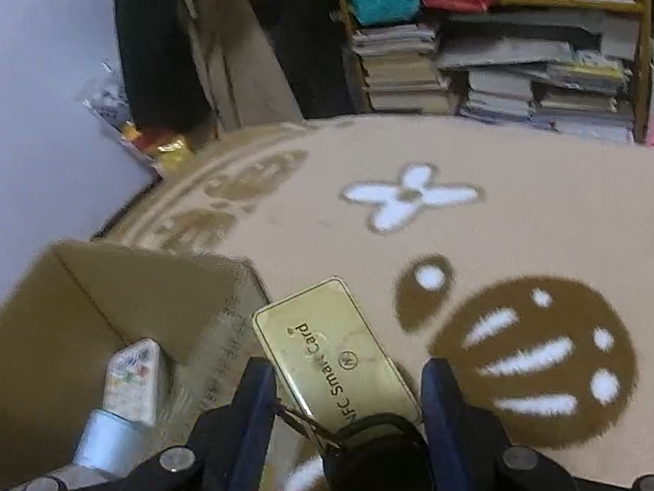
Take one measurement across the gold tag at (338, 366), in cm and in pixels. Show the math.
True size ~ 2.9 cm
Opposite edges: (290, 397), (378, 342)
Size in pixels = sqrt((378 - 290)**2 + (397 - 342)**2) = 104 px
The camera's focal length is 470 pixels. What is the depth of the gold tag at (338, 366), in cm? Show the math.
Depth = focal length * true size / size in pixels = 470 * 2.9 / 104 = 13.1 cm
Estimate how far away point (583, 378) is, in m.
0.222
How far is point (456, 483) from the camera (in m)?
0.075
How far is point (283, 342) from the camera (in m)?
0.129
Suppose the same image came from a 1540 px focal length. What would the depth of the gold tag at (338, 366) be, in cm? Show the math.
Depth = focal length * true size / size in pixels = 1540 * 2.9 / 104 = 42.9 cm
